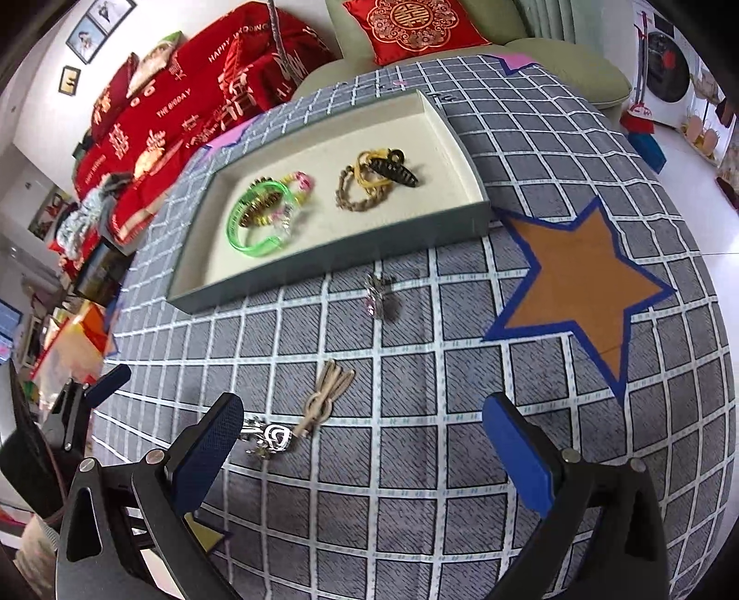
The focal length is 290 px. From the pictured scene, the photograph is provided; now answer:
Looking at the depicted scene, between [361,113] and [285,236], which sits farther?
[361,113]

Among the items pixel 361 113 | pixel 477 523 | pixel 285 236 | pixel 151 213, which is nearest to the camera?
pixel 477 523

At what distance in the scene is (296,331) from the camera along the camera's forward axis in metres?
0.202

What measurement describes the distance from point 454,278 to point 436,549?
0.544ft

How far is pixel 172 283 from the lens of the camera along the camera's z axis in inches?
9.42

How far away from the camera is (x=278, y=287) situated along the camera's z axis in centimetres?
22.2

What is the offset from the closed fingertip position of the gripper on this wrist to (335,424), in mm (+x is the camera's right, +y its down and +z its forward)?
(-17, 30, 36)

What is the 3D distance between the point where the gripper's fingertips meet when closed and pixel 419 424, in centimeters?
4.4

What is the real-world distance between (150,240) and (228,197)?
217mm

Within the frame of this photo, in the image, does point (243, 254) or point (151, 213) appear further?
point (151, 213)

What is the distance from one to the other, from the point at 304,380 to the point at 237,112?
0.988 meters

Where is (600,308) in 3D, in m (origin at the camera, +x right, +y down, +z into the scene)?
(0.150, -0.004, 0.131)

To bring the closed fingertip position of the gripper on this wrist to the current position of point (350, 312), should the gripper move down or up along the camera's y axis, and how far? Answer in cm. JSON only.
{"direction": "up", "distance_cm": 3.9}

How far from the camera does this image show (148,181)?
1.021 m

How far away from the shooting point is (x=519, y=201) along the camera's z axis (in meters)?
0.180

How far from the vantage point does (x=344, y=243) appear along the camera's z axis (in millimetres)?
179

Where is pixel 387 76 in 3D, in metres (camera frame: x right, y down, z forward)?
(0.044, -0.402, 0.350)

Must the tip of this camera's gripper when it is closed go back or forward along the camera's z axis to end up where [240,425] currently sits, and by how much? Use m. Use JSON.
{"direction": "back", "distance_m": 0.028}

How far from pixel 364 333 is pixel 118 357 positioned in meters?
0.379

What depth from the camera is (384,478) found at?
0.142 meters

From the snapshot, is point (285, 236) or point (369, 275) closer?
point (369, 275)

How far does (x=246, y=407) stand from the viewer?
19.0 cm

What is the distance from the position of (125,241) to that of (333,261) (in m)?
1.825

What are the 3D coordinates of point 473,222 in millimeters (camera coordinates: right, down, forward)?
(71, -60, 165)

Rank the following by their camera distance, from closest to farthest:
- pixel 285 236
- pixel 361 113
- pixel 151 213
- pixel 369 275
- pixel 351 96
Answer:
1. pixel 369 275
2. pixel 285 236
3. pixel 361 113
4. pixel 351 96
5. pixel 151 213

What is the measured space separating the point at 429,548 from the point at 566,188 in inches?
10.76

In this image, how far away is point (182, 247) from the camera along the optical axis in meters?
0.258
